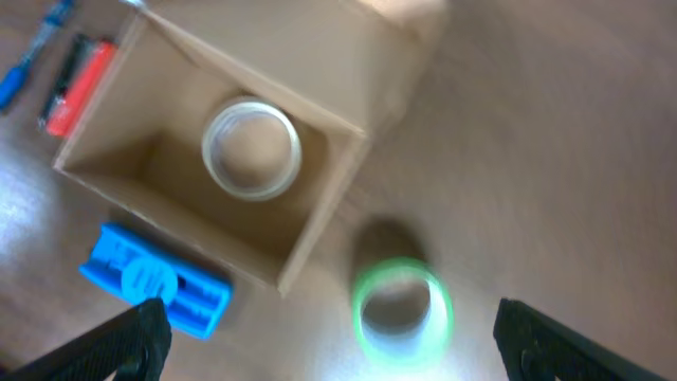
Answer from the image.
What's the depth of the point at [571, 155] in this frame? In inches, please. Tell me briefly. Along the camera's viewing axis, the point at [571, 155] is 13.9 inches out.
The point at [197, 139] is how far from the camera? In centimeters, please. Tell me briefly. The point at [197, 139] is at a depth of 35.2 centimeters.
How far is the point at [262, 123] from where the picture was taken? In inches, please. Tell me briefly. The distance between the lens and the point at [262, 123] is 13.8 inches.
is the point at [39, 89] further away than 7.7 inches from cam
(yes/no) Yes
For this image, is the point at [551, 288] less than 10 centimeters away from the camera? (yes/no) No
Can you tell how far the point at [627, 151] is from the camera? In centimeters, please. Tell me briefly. Relative to the camera, the point at [627, 151] sits at a depth of 35.4 centimeters.
